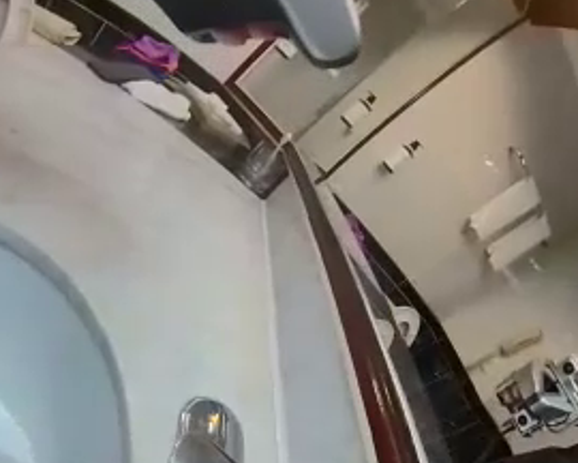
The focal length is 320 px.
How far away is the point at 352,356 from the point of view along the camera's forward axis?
0.294m

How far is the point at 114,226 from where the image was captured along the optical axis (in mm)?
338

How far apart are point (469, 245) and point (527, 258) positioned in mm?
370

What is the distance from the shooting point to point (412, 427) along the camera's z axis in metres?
0.209

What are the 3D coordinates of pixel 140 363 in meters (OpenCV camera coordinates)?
(-0.121, 0.100, 0.229)

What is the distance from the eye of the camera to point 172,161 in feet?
1.967

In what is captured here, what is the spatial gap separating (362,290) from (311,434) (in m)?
0.173

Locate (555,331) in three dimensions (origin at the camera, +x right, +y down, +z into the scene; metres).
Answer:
(1.342, 0.373, 1.348)

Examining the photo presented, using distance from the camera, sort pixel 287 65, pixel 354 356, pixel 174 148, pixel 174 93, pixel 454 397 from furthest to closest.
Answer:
pixel 454 397 > pixel 287 65 > pixel 174 93 > pixel 174 148 > pixel 354 356

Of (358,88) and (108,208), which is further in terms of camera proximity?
(358,88)

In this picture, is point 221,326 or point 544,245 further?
point 544,245

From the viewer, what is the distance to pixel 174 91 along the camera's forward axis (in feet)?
3.045

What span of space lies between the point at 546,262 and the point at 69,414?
211.5 cm

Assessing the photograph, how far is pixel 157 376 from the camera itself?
0.233 metres

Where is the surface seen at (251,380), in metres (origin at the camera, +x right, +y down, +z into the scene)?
(-0.039, 0.155, 0.315)

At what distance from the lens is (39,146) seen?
1.122 ft

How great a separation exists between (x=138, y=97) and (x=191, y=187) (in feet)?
1.049

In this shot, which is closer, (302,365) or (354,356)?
(354,356)

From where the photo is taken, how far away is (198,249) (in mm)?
437

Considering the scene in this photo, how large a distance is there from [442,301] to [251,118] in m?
1.391

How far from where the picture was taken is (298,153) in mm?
905

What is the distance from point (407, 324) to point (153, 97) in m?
1.393

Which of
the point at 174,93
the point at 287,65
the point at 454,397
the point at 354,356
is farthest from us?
the point at 454,397
